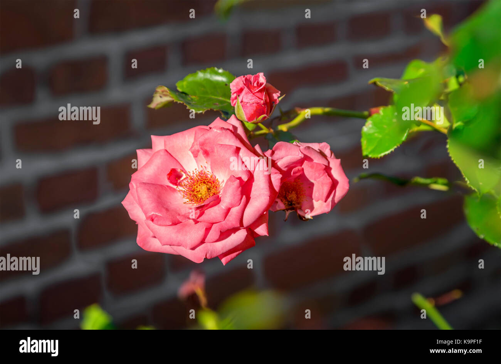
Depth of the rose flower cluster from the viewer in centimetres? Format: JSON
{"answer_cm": 25.4}
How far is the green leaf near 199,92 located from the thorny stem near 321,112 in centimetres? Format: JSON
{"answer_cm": 7.0}
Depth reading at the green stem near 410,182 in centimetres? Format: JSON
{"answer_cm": 34.6}
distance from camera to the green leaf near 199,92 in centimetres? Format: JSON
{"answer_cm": 29.8}
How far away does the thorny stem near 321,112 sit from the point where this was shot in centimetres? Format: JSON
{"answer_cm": 30.4}
